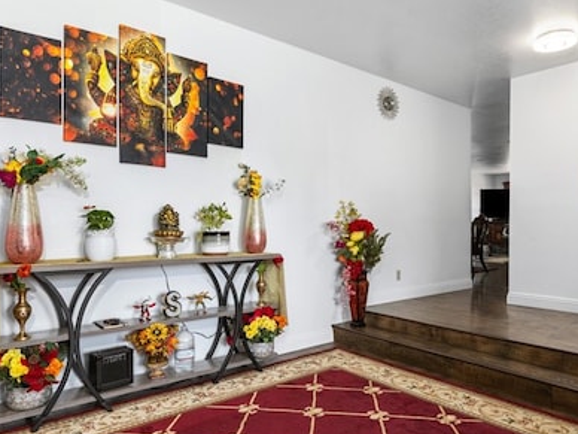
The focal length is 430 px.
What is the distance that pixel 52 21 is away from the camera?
9.29ft

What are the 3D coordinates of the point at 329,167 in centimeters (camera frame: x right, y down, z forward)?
(42, -49, 429)

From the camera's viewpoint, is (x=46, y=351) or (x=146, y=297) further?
(x=146, y=297)

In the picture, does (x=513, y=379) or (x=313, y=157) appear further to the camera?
(x=313, y=157)

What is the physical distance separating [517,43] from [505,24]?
1.52ft

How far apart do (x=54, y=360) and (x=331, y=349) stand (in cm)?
225

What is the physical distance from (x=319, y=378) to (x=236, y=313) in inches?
31.0

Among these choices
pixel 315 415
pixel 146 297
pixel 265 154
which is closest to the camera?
pixel 315 415

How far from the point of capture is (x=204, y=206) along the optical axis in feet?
11.3

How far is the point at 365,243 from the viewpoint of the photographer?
4.12m

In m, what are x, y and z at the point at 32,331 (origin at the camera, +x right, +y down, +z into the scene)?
(-1.54, 0.70, 2.75)

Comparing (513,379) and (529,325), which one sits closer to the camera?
(513,379)

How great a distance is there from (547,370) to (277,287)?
80.8 inches

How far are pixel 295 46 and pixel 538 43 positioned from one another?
6.87 feet

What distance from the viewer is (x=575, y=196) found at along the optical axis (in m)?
4.08

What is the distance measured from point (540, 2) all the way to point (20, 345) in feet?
13.0

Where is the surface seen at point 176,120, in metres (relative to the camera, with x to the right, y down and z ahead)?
(-0.83, -0.72, 3.32)

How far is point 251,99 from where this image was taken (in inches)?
147

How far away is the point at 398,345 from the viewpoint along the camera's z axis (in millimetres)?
3564

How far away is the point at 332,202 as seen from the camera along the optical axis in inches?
170

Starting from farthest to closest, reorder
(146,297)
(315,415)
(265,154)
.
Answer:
(265,154) > (146,297) > (315,415)

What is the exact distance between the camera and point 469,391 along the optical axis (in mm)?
2909

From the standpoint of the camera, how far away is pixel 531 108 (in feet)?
14.5
